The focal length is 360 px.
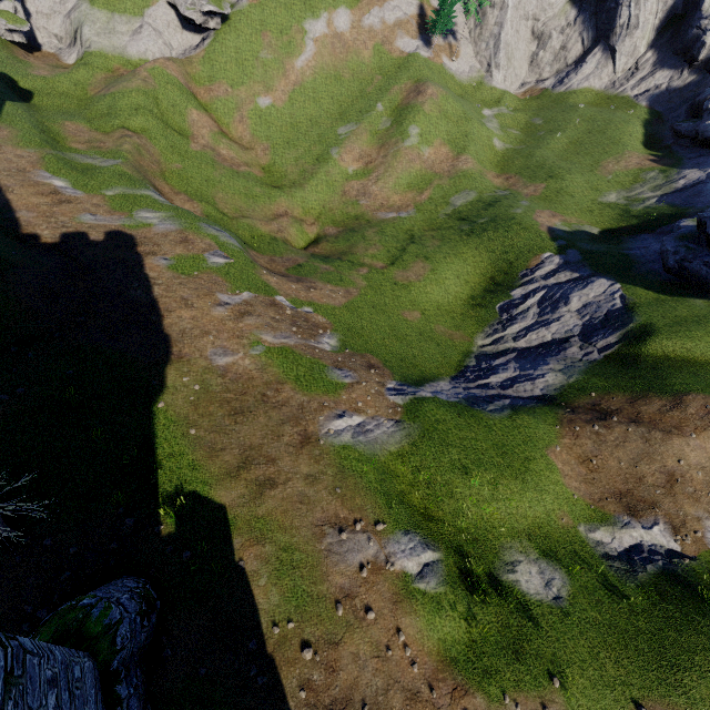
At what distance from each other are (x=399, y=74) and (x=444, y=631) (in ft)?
211

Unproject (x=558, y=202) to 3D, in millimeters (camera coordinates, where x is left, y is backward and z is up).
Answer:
(-24550, -42812, 18396)

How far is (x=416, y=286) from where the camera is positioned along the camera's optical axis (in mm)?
34469

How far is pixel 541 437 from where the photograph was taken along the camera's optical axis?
64.4 ft

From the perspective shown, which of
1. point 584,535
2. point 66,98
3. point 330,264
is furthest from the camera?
point 66,98

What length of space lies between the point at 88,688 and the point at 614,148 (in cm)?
6661

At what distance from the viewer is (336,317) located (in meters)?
28.4

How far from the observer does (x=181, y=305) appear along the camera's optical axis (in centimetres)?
2191

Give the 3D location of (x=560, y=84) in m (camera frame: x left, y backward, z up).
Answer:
(-32.93, -56.81, 43.23)

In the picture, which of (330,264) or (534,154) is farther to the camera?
(534,154)

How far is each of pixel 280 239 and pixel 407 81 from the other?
111 feet

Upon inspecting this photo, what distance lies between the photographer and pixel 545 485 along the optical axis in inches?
693

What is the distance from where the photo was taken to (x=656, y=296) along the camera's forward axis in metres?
27.3

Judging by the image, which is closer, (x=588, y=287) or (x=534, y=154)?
(x=588, y=287)

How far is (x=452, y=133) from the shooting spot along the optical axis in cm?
4922

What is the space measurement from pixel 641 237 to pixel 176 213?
44.9 m

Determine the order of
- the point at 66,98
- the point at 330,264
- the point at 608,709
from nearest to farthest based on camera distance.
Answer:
the point at 608,709, the point at 330,264, the point at 66,98

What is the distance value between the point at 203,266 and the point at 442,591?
23.7 m

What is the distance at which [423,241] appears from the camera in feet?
129

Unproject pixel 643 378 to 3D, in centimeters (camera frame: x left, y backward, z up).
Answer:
(-1839, -2259, -152)

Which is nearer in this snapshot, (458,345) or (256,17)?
(458,345)

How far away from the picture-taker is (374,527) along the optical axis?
579 inches

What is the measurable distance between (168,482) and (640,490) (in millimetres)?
22604
